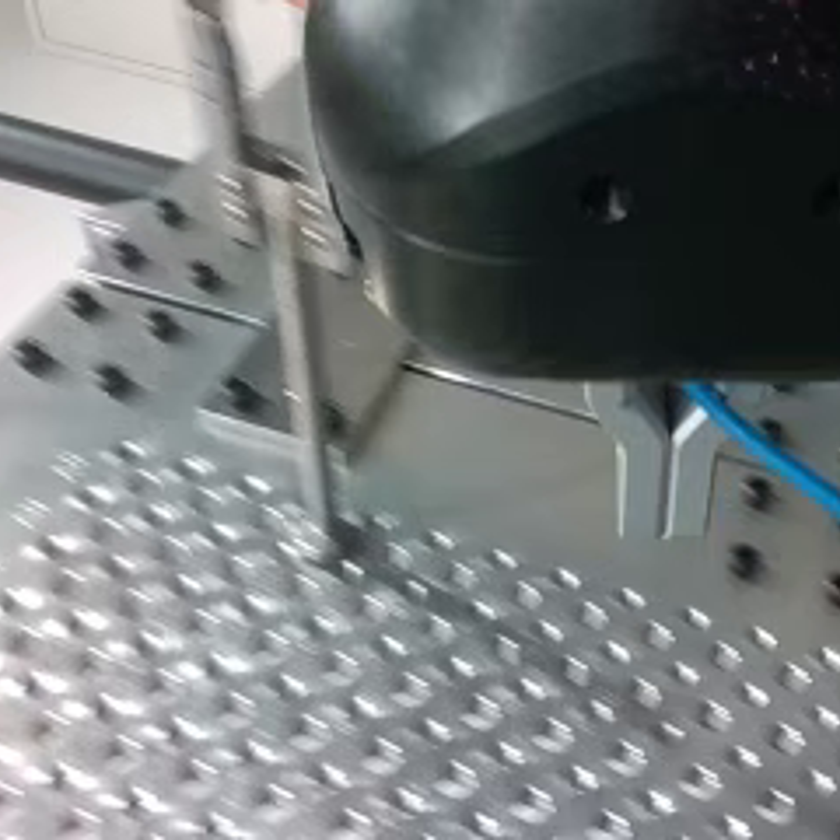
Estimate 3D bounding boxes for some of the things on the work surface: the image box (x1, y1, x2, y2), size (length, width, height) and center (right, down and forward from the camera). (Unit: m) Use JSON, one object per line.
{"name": "metal rod", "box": [266, 182, 340, 542], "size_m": [0.011, 0.011, 0.119], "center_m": [-0.028, -0.003, 0.280]}

